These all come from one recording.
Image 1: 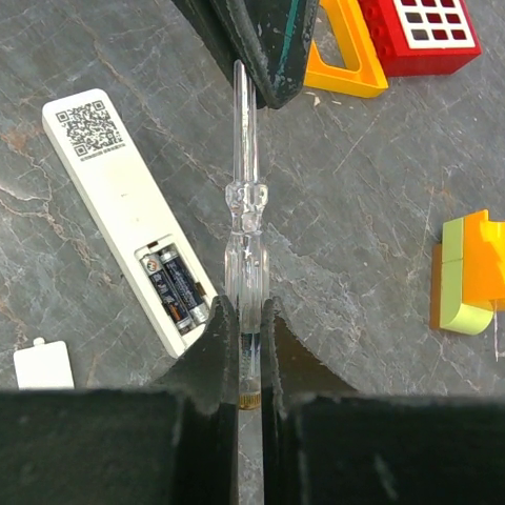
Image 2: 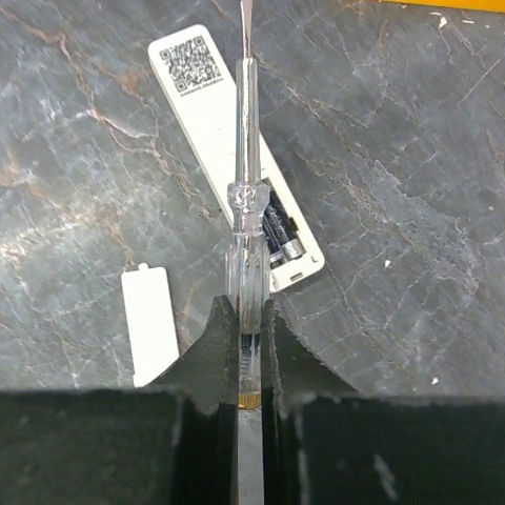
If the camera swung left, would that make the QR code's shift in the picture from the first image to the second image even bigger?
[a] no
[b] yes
[b]
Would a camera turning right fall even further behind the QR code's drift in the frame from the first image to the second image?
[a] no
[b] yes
[a]
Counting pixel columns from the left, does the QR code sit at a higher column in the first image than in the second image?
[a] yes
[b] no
[b]
